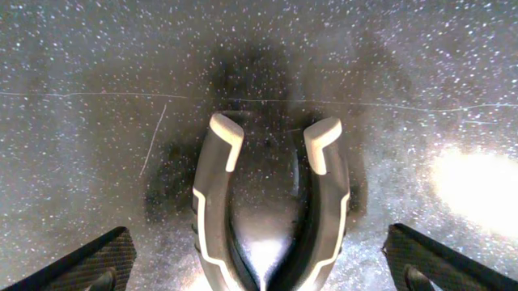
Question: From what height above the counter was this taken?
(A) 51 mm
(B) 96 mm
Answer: B

